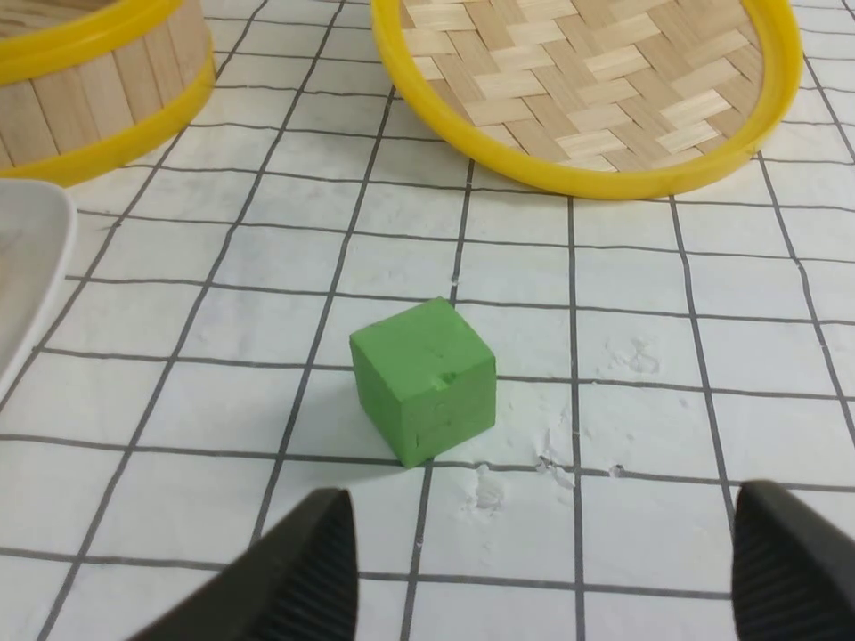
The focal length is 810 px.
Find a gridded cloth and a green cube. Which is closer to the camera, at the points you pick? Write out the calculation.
Gridded cloth: pixel (814, 312), depth ≈ 32.5 cm
Green cube: pixel (424, 380), depth ≈ 24.2 cm
Depths: 24.2 < 32.5
Closer to the camera: green cube
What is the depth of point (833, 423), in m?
0.28
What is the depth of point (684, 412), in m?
0.28
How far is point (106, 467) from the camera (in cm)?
25.7
